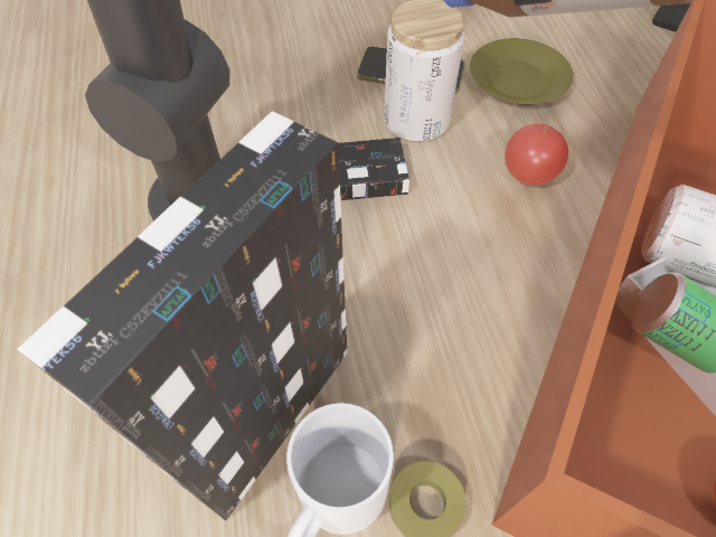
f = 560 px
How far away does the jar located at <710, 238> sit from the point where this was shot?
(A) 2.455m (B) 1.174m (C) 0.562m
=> C
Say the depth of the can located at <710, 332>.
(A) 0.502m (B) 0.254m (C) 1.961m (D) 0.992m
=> A
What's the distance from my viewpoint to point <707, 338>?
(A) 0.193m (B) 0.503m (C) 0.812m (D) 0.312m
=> B
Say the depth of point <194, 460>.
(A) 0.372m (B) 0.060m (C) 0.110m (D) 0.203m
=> A
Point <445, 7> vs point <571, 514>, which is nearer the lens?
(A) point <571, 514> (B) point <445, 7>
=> A
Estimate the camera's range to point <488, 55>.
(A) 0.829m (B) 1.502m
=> A
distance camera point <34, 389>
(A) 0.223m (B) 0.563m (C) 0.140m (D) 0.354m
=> B
